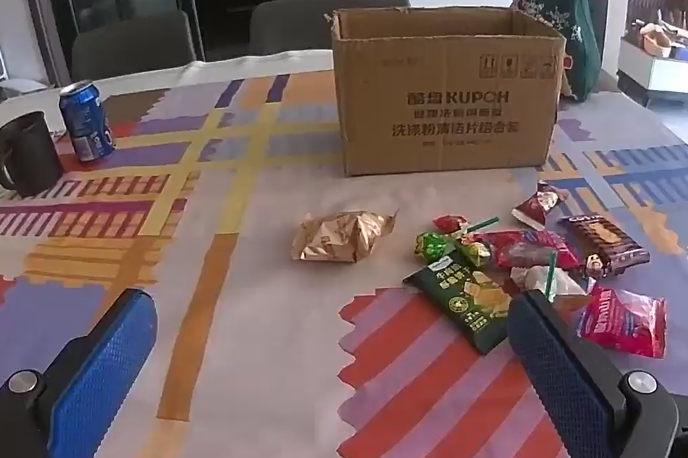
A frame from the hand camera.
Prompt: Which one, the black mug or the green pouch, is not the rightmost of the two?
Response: the black mug

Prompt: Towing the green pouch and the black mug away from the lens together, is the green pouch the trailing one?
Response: yes

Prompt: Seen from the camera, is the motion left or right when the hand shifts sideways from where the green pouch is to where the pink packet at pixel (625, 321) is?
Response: right

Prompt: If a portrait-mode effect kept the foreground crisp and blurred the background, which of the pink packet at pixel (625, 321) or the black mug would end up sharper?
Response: the pink packet

